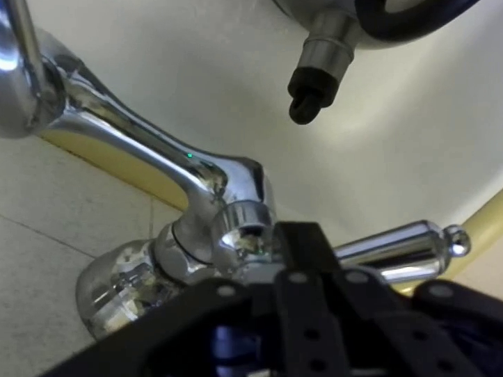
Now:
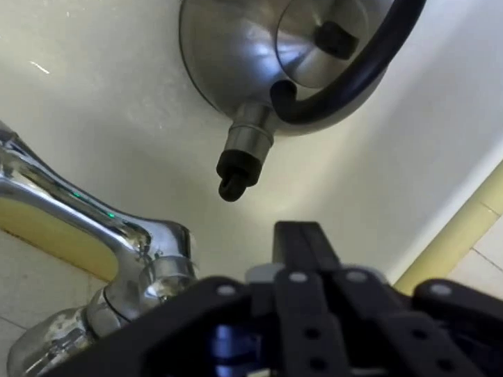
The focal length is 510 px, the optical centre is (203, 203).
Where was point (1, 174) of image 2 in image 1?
[68, 107]
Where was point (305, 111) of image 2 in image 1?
[398, 27]
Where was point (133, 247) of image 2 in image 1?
[208, 188]
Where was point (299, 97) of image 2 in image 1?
[389, 7]
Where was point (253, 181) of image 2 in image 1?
[328, 102]
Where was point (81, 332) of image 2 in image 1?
[148, 267]
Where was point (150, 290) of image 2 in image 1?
[226, 239]
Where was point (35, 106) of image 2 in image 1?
[93, 11]
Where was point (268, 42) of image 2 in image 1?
out of view
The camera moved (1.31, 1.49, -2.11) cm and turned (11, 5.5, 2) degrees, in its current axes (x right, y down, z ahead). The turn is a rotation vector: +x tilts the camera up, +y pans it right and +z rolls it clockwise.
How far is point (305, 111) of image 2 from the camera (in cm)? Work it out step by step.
In image 1: (398, 27)
Lens distortion: small
With the camera's turn undone = (398, 27) rotated by (-11, -5.5, -2) degrees = (332, 129)
Shift in x = 332 − 305 = 27 px
Pixels from centre = 332 − 203 = 129 px
Depth = (focal length × move right − pixels from centre × move ahead) / shift = (510 × 1.31 − 129 × (-2.11)) / 27 = (668.1 − (-272.19)) / 27 = 940.29 / 27 = 34.8 cm
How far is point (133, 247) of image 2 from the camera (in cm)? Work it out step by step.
In image 1: (208, 188)
Lens distortion: small
With the camera's turn undone = (208, 188) rotated by (-11, -5.5, -2) degrees = (160, 288)
Shift in y = 288 − 247 = 41 px
Pixels from centre = 288 − 203 = 85 px
Depth = (focal length × move down − pixels from centre × move ahead) / shift = (510 × 1.49 − 85 × (-2.11)) / 41 = (759.9 − (-179.35)) / 41 = 939.25 / 41 = 22.9 cm
